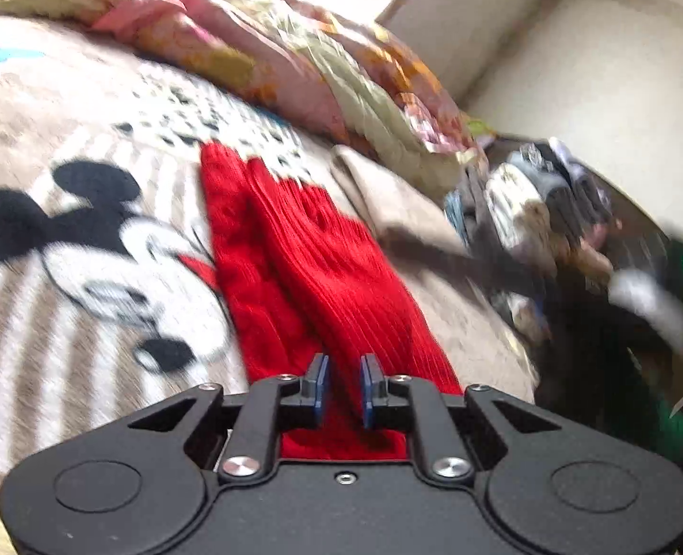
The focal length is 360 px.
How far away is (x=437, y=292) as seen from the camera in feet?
1.571

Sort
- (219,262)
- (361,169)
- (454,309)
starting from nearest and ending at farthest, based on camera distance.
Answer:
(219,262), (454,309), (361,169)

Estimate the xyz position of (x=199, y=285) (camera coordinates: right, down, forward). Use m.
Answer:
(-0.089, 0.005, 0.211)

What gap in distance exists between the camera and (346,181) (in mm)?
559

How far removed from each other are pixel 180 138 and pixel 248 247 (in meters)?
0.209

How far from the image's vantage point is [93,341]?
0.136 metres

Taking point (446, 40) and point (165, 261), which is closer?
point (165, 261)

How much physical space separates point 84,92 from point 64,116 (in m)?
0.091

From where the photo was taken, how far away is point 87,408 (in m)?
0.112

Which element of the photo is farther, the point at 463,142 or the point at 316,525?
the point at 463,142

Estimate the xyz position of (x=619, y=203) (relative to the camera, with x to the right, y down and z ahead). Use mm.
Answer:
(1144, -309, 1106)

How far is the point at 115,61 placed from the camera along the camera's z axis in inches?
16.61

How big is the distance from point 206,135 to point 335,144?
44.9 centimetres

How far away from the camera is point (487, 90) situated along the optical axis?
72.49 inches

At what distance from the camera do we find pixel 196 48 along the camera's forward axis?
58.7 cm

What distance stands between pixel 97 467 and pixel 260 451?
35mm

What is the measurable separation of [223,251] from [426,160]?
764 mm

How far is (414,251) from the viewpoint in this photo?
1.622 feet

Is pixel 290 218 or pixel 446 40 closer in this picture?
pixel 290 218

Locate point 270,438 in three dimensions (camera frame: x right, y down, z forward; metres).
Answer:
(-0.015, 0.034, 0.069)

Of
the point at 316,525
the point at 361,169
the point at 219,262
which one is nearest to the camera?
the point at 316,525

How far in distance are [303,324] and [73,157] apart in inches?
8.97

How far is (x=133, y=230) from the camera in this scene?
0.205m
